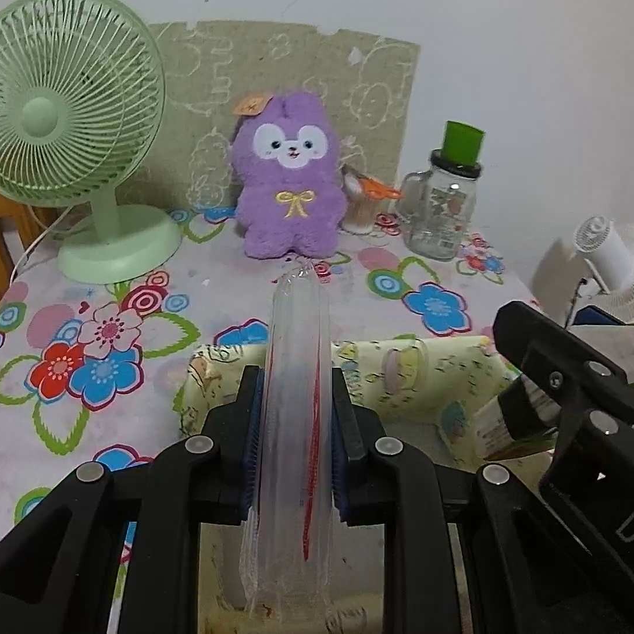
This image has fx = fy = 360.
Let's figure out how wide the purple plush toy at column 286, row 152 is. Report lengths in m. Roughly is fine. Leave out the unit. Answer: 0.12
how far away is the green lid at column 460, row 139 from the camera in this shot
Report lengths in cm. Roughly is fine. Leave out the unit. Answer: 38
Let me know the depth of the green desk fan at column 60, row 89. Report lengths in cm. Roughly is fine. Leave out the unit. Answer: 21
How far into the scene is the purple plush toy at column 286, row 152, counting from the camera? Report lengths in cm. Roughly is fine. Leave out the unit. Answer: 40
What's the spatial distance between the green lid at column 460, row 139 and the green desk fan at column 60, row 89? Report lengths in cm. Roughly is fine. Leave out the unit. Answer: 43
